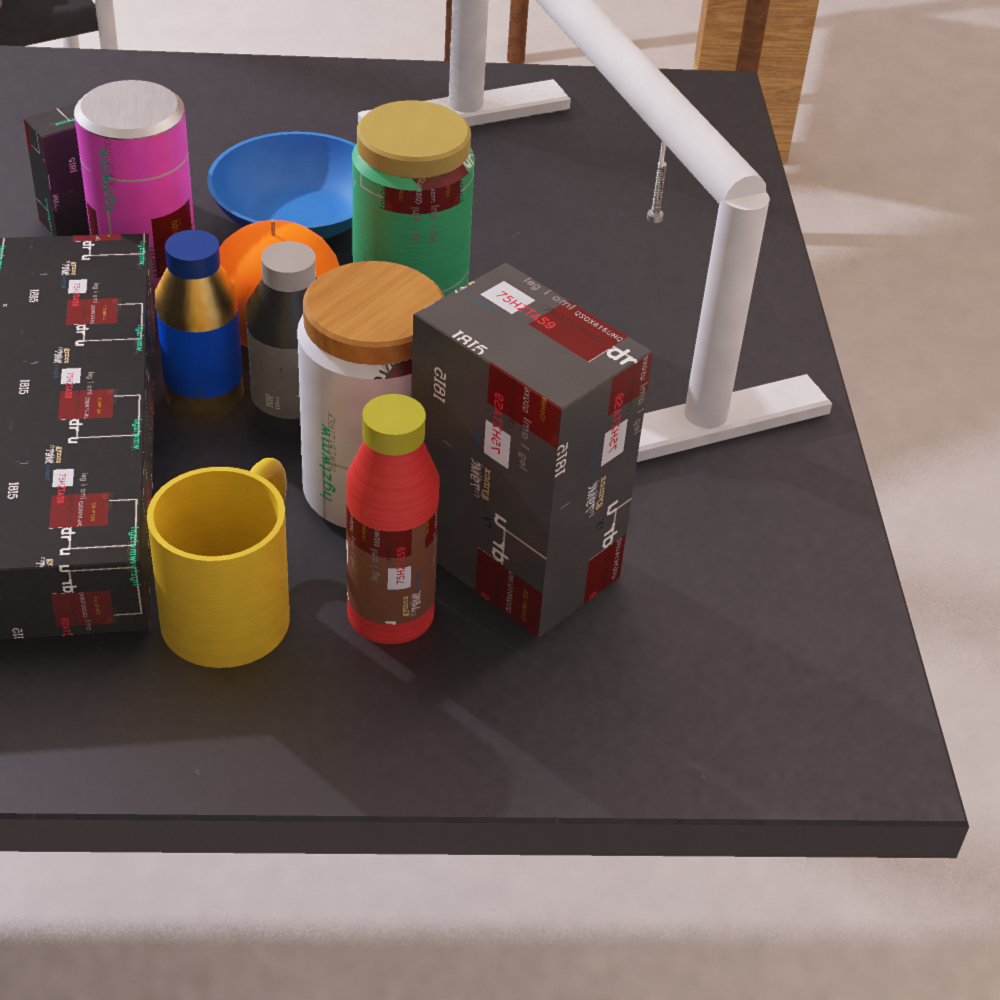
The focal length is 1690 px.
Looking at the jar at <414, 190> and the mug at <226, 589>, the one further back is the jar.
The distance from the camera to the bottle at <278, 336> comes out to 94.3 centimeters.
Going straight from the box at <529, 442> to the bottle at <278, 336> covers 20.2 centimeters.
